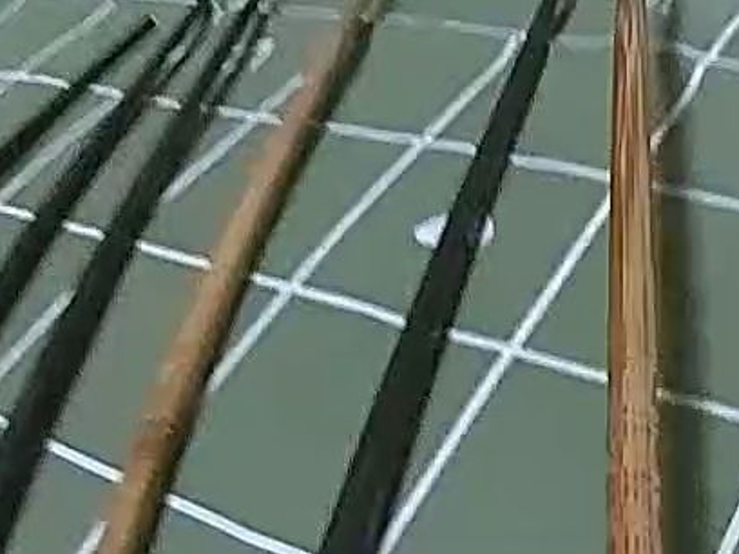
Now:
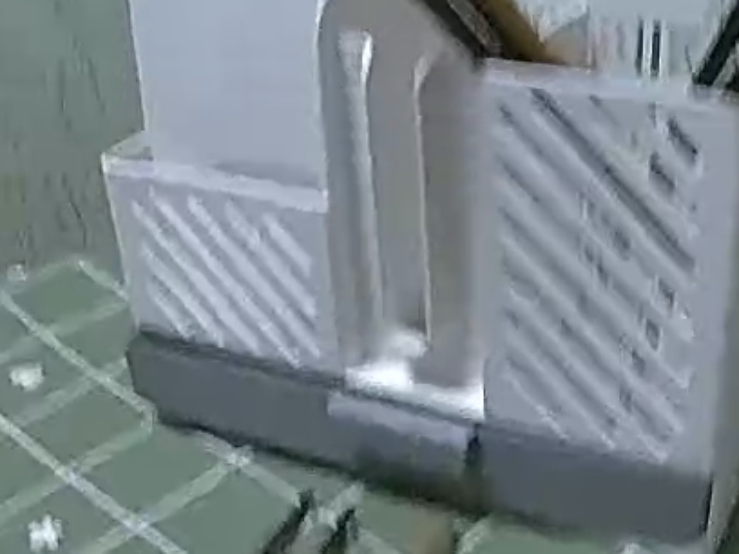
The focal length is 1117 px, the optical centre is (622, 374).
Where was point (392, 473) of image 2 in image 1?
out of view
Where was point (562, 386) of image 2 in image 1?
out of view
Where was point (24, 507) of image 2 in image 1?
out of view
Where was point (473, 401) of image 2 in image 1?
out of view
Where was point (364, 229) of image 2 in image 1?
out of view
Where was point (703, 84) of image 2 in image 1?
out of view
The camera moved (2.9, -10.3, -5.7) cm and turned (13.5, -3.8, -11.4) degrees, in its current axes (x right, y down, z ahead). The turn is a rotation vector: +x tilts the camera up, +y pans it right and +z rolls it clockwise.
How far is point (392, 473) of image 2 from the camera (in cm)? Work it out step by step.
Same point in image 1: out of view, so can't triangulate
Depth by eye ~ 38.7 cm
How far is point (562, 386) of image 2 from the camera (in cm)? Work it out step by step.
Same point in image 1: out of view, so can't triangulate
Depth by eye ~ 35.0 cm
